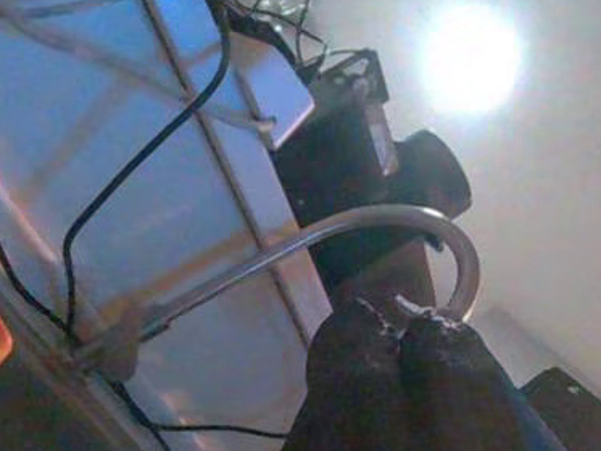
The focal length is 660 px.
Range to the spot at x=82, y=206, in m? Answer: 0.523m
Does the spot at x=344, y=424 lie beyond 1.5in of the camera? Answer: Yes
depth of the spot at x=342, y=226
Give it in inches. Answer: 21.9in
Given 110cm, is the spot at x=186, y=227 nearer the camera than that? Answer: Yes
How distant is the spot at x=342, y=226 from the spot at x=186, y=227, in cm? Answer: 13.4cm
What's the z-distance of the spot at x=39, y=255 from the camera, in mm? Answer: 523mm
